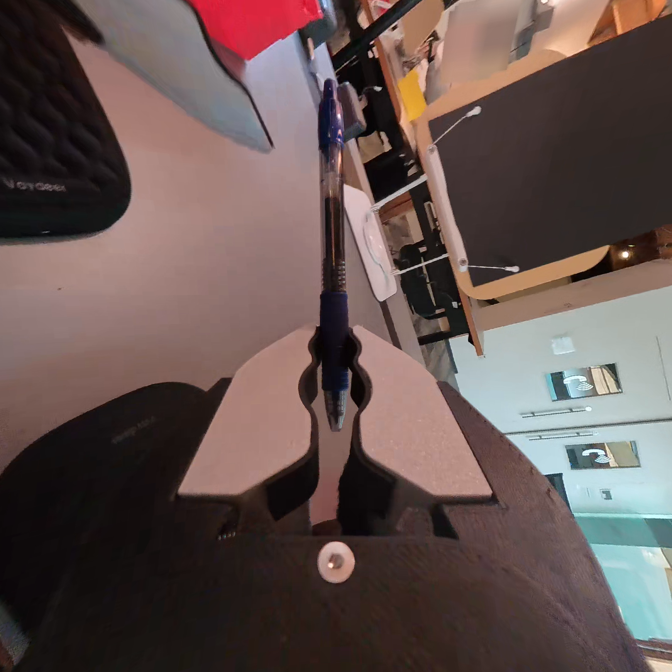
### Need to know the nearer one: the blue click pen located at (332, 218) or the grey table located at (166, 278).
blue click pen

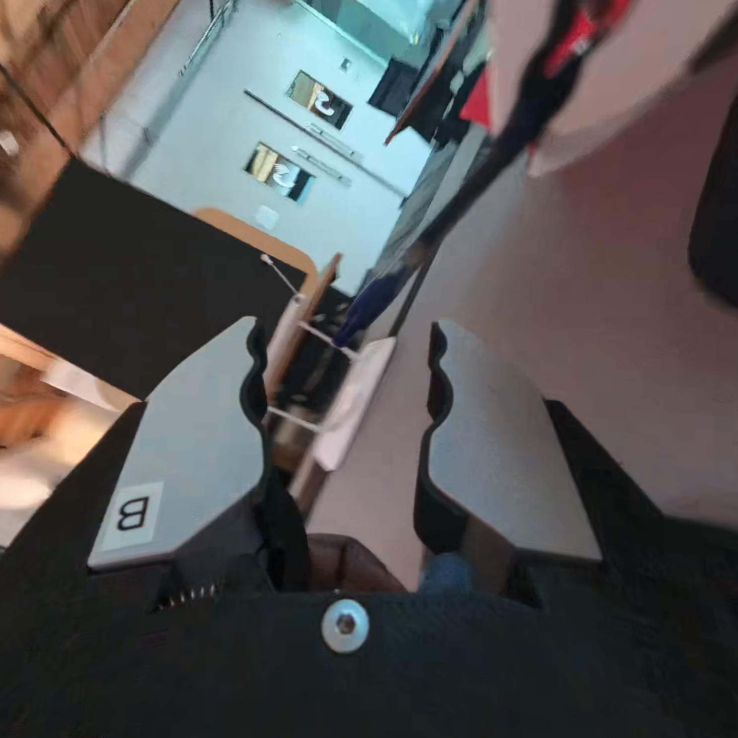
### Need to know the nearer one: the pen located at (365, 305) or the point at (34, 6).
pen located at (365, 305)

